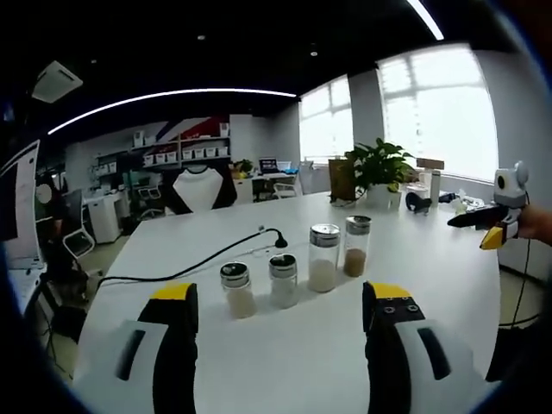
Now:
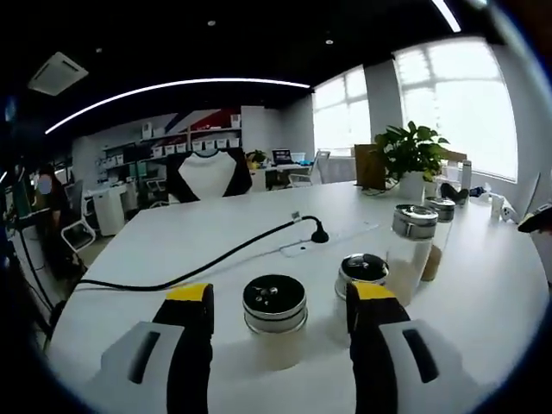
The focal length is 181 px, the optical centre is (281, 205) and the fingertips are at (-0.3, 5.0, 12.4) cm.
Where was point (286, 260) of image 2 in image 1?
[256, 259]
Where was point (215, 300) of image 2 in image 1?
[199, 297]
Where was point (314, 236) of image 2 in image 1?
[276, 243]
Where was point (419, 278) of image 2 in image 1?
[347, 274]
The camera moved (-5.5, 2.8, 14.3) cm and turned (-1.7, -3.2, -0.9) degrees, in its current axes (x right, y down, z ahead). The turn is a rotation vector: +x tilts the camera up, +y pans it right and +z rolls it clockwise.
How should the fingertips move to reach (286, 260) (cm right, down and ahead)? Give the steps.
Match in image 1: (256, 259)
Lens distortion: too large to triangulate
Depth by eye ≈ 30.8 cm
Right of the camera ≈ 0.9 cm
Down from the camera ≈ 9.6 cm
From the fingertips = (right, down, depth) − fingertips = (0.9, 9.6, 30.8) − (-0.3, 5.0, 12.4) = (1.2, 4.6, 18.4) cm
Would closing now pinch that exact spot? no
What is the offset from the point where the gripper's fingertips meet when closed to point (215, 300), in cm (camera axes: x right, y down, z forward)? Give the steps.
Match in image 1: (199, 297)
Lens distortion: too large to triangulate
Depth by eye ≈ 20.6 cm
Right of the camera ≈ -8.8 cm
Down from the camera ≈ 12.7 cm
From the fingertips = (right, down, depth) − fingertips = (-8.8, 12.7, 20.6) − (-0.3, 5.0, 12.4) = (-8.5, 7.7, 8.2) cm
Would closing now pinch that exact spot? no
